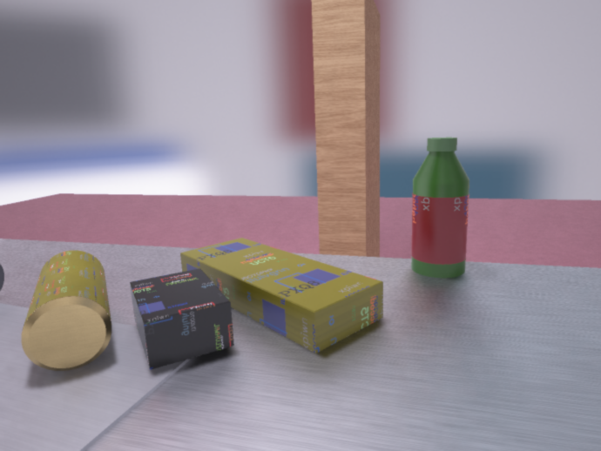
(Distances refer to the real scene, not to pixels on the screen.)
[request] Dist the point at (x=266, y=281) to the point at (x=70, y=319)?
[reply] roughly 144 mm
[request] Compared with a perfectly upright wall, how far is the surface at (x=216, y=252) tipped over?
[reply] roughly 90 degrees
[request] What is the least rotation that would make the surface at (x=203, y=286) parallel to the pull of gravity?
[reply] roughly 90 degrees
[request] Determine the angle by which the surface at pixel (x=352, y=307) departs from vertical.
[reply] roughly 0 degrees
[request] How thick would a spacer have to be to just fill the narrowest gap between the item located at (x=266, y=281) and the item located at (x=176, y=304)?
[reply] roughly 16 mm
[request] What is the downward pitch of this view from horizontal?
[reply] roughly 14 degrees
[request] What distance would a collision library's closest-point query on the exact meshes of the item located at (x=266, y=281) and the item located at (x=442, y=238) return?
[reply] roughly 108 mm
